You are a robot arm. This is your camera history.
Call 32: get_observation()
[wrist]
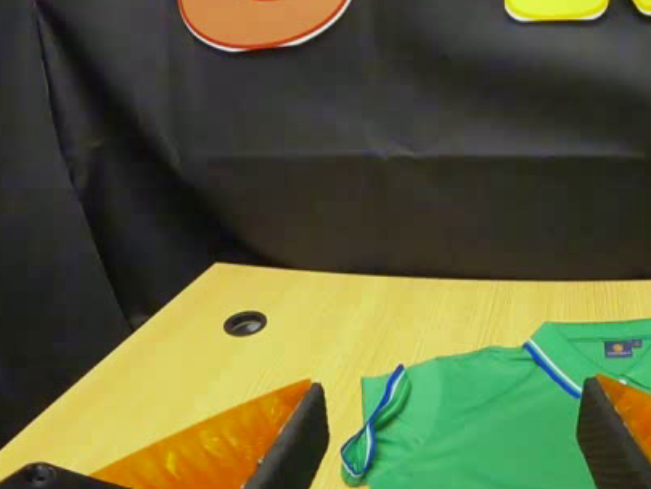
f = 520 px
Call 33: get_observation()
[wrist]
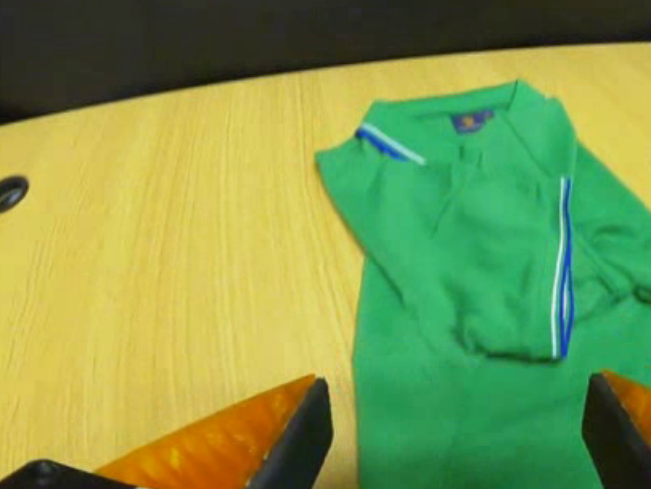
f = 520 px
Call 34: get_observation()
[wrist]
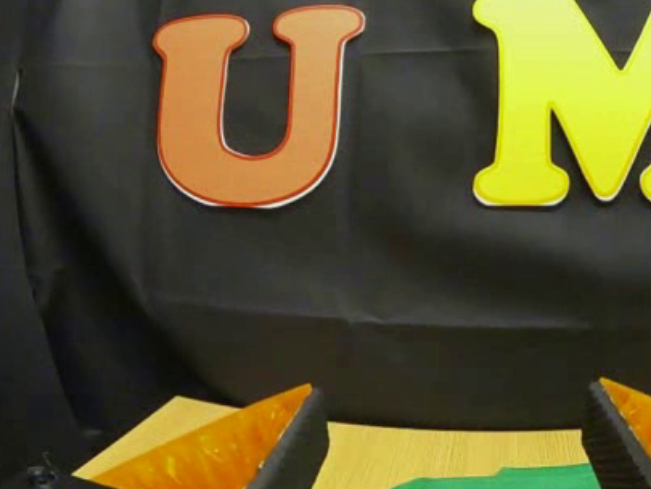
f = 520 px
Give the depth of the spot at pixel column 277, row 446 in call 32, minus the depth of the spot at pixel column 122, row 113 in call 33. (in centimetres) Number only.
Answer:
-35.6
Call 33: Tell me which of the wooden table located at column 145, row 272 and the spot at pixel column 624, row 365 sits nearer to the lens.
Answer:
spot at pixel column 624, row 365
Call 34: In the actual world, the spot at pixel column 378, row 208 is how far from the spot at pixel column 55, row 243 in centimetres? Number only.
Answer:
46.4
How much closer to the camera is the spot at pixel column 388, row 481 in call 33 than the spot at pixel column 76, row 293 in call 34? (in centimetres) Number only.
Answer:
47.7
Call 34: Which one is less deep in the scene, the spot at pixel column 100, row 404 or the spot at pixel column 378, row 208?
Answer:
spot at pixel column 378, row 208
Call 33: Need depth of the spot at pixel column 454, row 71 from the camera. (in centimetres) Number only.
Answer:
46.2
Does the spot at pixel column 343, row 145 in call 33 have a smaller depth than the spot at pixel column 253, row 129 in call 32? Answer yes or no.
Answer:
Yes.
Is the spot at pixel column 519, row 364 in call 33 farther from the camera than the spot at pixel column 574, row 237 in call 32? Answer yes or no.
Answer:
No.
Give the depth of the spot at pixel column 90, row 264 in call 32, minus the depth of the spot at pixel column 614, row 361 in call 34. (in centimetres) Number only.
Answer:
20.9
